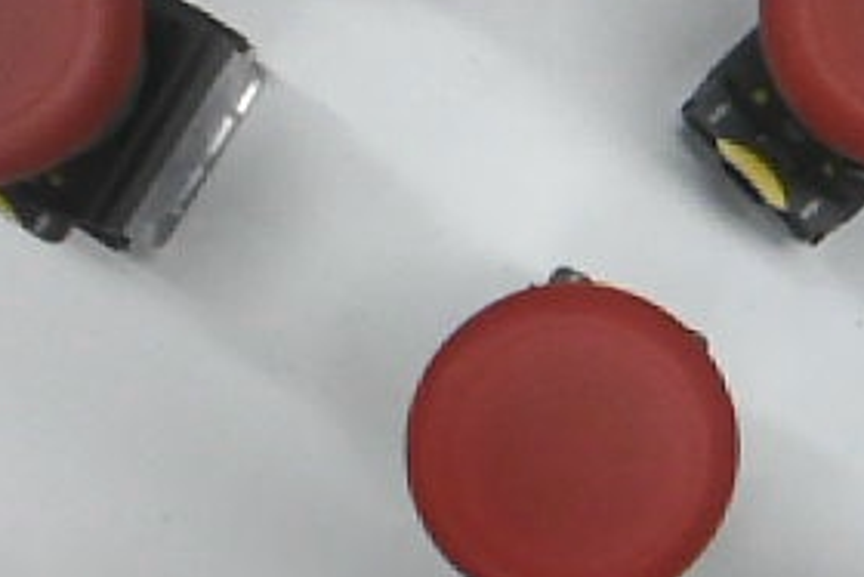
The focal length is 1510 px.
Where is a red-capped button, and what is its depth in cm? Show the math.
Position in the image: (572, 415)
Endpoints: (408, 447), (735, 447)
Size in pixels = 735 - 408 = 327 px
Real size ~ 3.7 cm
Depth = focal length * real size / size in pixels = 1510 * 3.7 / 327 = 17.1 cm
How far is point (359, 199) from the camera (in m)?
0.242
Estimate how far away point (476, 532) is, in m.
0.172
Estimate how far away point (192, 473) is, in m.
0.245
